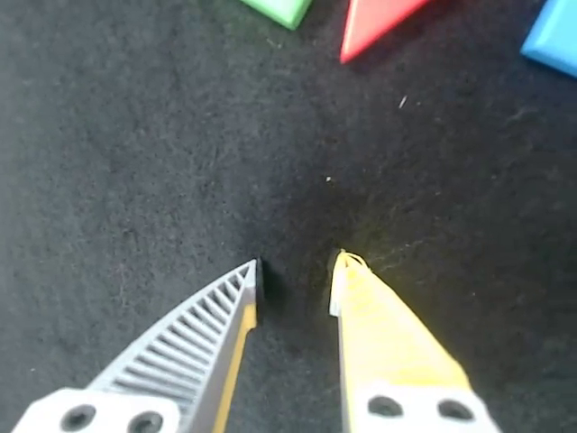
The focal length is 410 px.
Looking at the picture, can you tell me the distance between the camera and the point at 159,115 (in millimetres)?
147

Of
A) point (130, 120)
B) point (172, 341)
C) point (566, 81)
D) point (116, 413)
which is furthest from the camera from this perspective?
point (130, 120)

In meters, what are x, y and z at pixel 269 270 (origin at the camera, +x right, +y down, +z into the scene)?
(-0.004, 0.022, 0.155)

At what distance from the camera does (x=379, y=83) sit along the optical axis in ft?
0.421

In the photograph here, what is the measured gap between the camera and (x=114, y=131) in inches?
6.01

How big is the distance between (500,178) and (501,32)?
43mm

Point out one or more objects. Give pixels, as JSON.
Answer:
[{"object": "green square", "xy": [279, 9]}]

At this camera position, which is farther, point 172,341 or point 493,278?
point 493,278

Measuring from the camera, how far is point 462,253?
0.137 m

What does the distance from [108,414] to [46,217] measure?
0.408 feet

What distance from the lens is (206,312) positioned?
0.102 meters

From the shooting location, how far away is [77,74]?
0.150m

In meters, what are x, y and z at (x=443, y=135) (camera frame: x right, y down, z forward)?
(0.051, -0.024, 0.129)

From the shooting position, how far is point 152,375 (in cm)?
8.3

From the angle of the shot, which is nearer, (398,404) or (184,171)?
(398,404)

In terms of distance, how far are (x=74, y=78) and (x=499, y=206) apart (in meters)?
0.153

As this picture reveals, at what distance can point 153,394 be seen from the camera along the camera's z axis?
0.259ft
